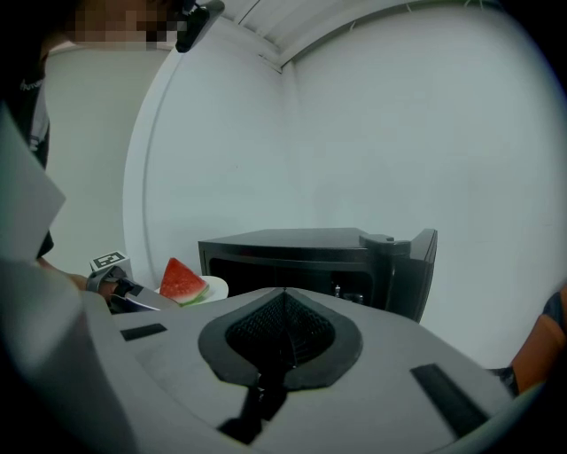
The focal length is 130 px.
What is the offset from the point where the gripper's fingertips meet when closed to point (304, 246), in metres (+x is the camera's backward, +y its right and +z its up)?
(-0.091, 0.038, 0.020)

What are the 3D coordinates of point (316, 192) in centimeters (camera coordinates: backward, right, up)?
(-92.1, 23.5, 23.0)

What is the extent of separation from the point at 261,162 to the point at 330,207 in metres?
0.568

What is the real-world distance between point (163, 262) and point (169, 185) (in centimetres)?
36.1

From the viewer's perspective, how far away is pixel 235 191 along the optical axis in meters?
0.747

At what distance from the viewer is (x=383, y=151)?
2.020ft

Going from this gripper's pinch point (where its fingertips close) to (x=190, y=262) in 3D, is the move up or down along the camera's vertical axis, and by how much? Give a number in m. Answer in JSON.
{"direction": "down", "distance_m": 0.134}

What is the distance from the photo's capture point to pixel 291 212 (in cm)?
104.8

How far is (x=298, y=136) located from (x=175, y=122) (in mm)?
853

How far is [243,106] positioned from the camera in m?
0.764

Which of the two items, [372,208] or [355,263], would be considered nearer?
[355,263]

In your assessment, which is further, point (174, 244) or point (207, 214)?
point (207, 214)

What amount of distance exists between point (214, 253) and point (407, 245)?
321 millimetres

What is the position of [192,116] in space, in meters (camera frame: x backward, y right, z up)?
(-0.550, -0.522, 0.624)

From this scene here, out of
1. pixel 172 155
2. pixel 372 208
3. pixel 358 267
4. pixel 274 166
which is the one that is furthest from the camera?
pixel 274 166

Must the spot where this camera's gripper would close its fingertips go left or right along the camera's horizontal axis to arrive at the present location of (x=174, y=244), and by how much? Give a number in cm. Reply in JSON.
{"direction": "left", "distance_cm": 50.7}

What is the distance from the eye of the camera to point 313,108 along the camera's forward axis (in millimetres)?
856

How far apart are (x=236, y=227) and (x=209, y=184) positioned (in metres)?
0.278

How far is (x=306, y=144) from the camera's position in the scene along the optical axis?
3.030ft

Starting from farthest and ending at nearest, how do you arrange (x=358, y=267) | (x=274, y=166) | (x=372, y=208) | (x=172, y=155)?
1. (x=274, y=166)
2. (x=372, y=208)
3. (x=172, y=155)
4. (x=358, y=267)

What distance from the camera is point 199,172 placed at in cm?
60.9

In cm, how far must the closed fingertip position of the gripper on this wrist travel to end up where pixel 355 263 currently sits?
11.9

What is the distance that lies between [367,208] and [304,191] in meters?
0.455

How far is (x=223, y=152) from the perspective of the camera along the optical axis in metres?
0.694

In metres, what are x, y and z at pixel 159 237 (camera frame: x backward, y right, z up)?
(-0.482, -0.567, -0.055)

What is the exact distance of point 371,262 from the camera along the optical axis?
0.509 ft
